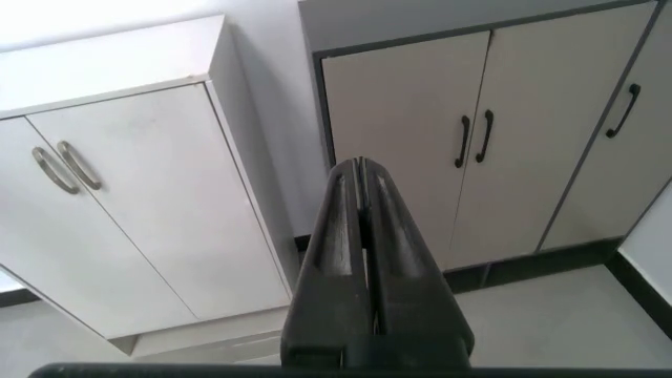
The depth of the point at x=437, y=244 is 1.019 metres.
